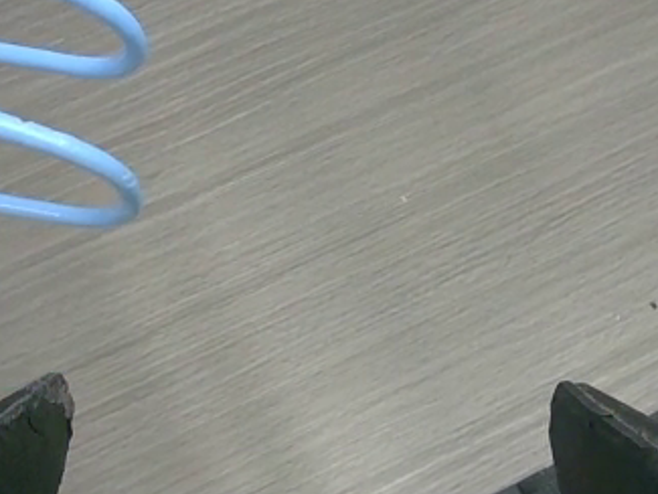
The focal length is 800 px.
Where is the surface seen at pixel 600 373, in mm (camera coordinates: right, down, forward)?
(157, 74, 455)

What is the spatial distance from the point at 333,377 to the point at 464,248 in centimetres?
10.9

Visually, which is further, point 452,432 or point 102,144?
point 102,144

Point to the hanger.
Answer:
(126, 191)

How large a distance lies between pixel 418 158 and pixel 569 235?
0.102 m

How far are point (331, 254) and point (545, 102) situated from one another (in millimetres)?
165

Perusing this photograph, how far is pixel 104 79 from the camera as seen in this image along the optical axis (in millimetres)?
483

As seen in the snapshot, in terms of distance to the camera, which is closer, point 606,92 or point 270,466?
point 270,466

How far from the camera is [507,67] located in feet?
1.639

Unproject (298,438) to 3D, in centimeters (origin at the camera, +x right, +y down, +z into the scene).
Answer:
(-1.7, 10.7, 43.7)

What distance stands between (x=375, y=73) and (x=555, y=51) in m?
0.116

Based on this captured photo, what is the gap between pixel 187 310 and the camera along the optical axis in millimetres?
451

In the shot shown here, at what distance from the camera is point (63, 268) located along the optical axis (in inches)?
17.84

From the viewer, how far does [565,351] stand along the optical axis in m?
0.457

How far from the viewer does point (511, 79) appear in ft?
1.633

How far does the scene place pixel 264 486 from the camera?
43.0 cm

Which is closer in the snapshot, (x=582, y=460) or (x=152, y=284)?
(x=582, y=460)

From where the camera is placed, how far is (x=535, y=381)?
45.2 cm
